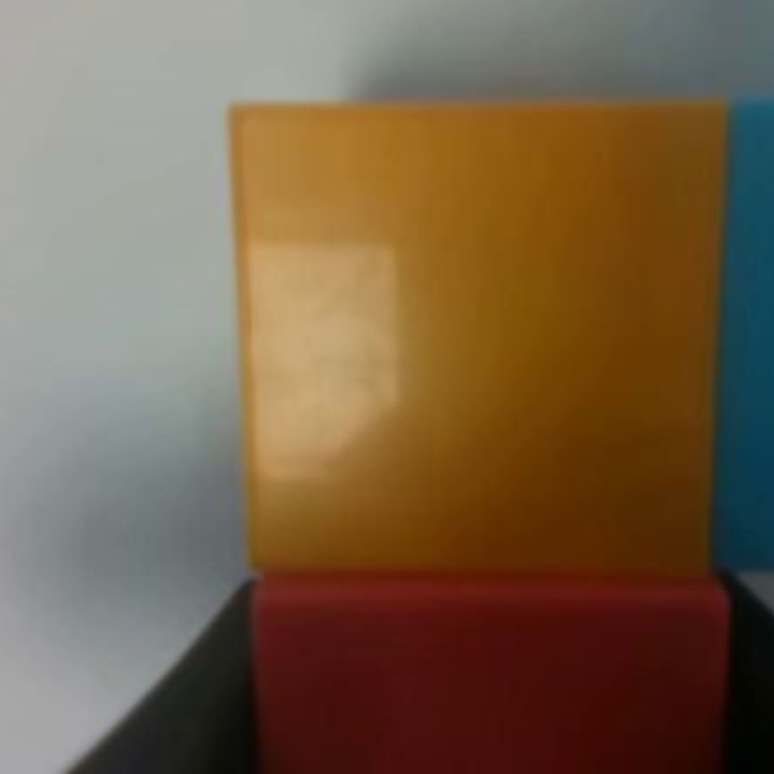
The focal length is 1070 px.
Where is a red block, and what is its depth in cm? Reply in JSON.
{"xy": [490, 668], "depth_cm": 11.4}
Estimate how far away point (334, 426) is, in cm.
11.2
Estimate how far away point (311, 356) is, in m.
0.11
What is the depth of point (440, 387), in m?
0.11
